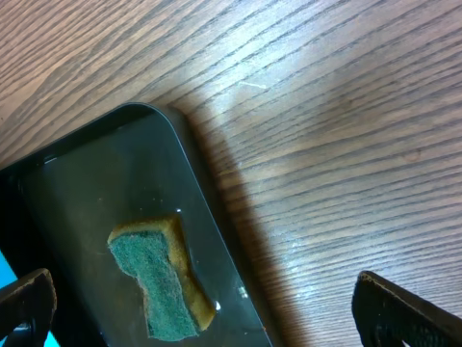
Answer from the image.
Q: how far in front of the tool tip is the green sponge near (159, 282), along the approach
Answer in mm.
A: approx. 102 mm
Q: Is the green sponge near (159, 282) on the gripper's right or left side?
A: left
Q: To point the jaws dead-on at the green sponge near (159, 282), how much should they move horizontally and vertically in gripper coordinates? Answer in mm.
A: left by 32 mm, down by 97 mm
